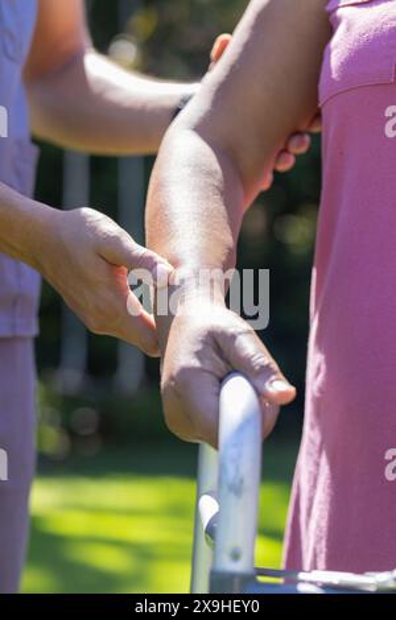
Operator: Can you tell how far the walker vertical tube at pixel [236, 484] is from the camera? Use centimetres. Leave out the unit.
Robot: 120.9
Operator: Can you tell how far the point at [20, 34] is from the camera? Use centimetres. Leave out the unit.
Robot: 181.1
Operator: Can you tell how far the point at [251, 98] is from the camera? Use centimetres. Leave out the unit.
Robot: 157.7
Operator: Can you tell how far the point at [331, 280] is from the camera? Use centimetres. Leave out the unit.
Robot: 150.9
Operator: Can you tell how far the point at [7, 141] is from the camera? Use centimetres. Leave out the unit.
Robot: 179.3
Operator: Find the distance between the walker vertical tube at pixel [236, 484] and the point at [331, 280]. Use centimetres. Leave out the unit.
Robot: 34.0
